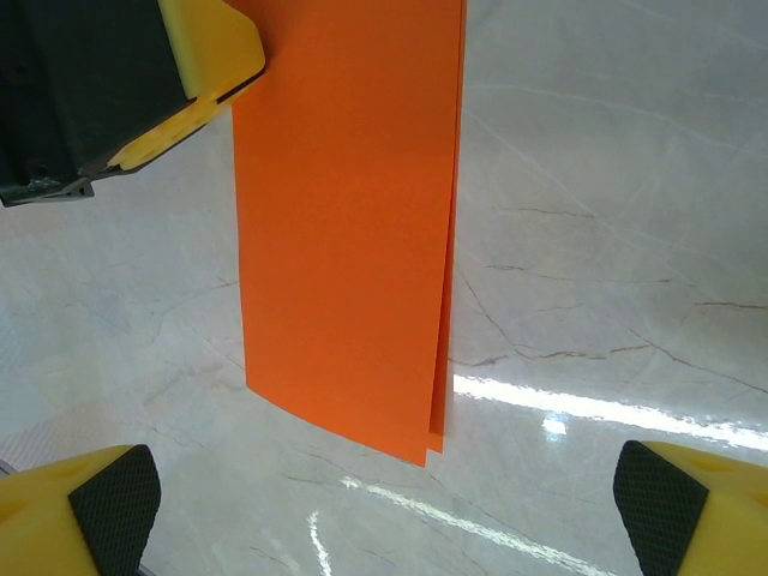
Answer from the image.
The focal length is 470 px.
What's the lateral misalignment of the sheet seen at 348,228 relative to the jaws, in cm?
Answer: 1.2 cm left
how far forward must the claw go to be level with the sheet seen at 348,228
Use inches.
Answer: approx. 3.6 in
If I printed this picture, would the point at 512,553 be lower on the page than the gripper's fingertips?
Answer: yes
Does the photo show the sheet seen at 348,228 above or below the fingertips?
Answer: above
